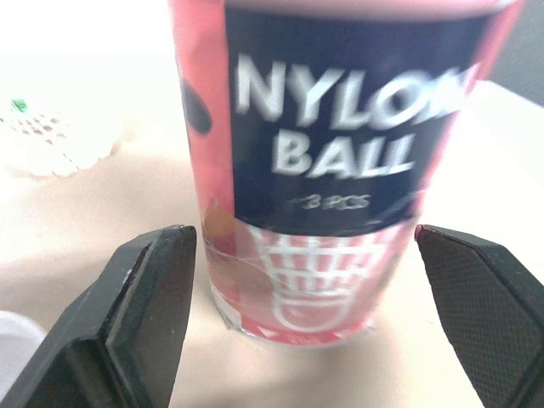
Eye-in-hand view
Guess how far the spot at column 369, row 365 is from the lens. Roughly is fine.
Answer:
About 91mm
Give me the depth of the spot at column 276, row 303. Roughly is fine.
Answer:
About 89mm
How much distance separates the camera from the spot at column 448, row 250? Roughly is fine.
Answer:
About 83mm
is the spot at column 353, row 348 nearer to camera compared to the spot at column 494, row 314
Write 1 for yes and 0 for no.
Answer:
0
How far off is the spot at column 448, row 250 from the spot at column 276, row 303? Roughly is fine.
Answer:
About 46mm
